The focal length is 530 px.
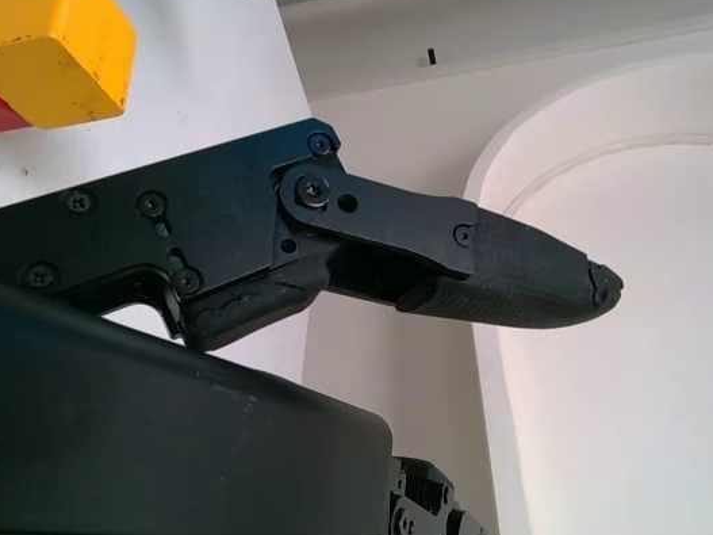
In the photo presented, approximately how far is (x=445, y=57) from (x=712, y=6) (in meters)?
0.707

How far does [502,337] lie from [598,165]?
1.670ft

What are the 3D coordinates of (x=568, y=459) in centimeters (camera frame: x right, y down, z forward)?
(34.2, 30.9, 84.6)

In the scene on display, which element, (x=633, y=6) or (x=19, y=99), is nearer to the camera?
(x=19, y=99)

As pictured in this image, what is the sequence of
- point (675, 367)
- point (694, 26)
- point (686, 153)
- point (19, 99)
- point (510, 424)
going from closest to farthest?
point (19, 99), point (510, 424), point (675, 367), point (686, 153), point (694, 26)

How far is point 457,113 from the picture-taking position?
1.405m

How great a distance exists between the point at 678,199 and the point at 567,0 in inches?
33.48

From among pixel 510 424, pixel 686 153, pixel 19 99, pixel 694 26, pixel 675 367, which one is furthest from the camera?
pixel 694 26

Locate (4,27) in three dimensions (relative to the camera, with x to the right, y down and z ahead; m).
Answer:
(-0.141, -0.096, 0.212)

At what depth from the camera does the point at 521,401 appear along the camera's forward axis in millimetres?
923

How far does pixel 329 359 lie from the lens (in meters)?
1.070

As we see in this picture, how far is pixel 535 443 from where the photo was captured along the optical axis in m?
0.874

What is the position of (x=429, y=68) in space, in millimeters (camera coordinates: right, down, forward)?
(209, -570, 1545)

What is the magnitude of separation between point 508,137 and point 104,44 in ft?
3.228

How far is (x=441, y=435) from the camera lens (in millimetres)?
930

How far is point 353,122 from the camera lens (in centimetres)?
147.1

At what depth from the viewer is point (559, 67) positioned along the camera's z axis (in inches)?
56.53

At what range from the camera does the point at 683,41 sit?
4.506 feet

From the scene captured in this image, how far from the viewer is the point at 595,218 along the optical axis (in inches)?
44.90

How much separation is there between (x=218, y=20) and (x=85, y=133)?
0.302 metres

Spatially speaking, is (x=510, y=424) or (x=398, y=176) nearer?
(x=510, y=424)

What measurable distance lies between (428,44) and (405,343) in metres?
1.069

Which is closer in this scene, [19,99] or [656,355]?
[19,99]
